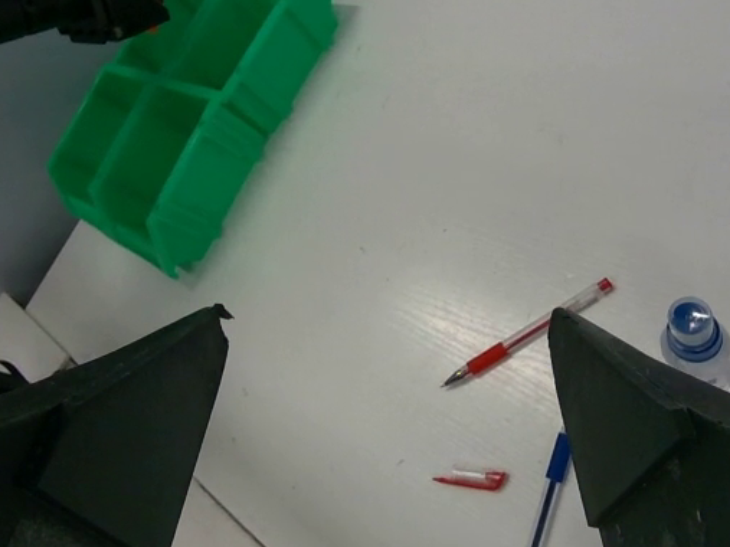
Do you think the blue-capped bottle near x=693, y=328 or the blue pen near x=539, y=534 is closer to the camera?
the blue-capped bottle
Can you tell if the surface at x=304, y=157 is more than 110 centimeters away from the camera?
no
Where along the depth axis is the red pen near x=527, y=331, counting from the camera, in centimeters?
38.4 centimeters
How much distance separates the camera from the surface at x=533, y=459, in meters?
0.359 meters
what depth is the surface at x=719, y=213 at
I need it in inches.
13.7 inches
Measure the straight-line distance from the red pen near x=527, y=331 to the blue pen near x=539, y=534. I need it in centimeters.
12.6 centimeters
